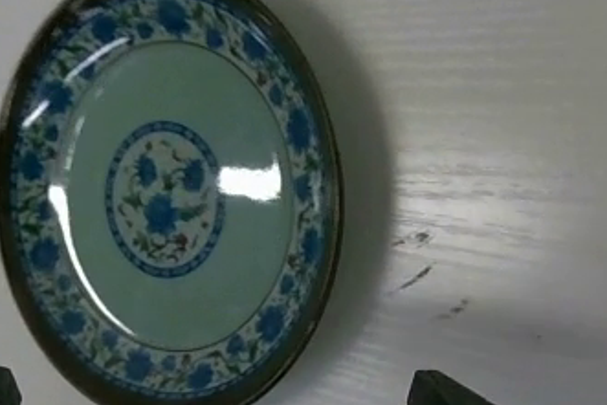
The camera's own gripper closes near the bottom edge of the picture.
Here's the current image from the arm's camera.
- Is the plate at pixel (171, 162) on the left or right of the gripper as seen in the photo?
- That's left.
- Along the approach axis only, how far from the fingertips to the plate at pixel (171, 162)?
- 10.9 cm more.
